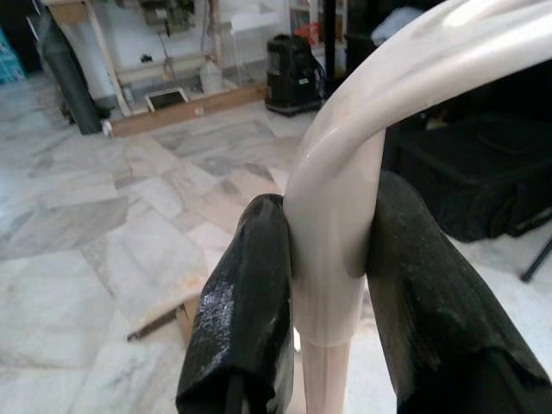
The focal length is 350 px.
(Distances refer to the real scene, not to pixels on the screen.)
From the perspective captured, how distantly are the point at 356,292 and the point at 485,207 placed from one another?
43.32 inches

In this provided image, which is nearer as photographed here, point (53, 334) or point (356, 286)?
point (356, 286)

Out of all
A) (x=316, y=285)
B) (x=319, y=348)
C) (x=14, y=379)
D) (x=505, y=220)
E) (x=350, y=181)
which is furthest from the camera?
(x=505, y=220)

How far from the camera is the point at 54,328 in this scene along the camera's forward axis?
973 mm

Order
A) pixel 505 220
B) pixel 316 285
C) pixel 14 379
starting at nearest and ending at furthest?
pixel 316 285
pixel 14 379
pixel 505 220

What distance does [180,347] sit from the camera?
0.901m

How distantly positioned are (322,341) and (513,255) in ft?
3.932

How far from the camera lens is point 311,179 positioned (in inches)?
2.71

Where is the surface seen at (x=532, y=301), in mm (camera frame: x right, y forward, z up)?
(688, 933, -264)

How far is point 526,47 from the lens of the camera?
0.243ft

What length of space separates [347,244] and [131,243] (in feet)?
4.176

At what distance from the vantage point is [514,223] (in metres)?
1.091

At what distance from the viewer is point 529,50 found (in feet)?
0.246

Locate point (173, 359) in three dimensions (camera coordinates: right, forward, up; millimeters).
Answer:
(-263, 879, -396)

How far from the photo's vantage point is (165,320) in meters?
0.957

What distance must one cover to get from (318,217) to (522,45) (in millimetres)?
57

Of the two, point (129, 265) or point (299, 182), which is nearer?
point (299, 182)

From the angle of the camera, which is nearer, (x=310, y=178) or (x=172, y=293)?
(x=310, y=178)

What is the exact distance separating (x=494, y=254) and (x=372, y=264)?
119.8 centimetres

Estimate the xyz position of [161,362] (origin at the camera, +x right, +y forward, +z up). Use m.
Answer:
(-0.292, 0.874, -0.403)

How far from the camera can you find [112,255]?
118.6 centimetres

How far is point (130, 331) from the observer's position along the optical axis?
0.947m

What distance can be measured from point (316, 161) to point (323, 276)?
0.108 ft
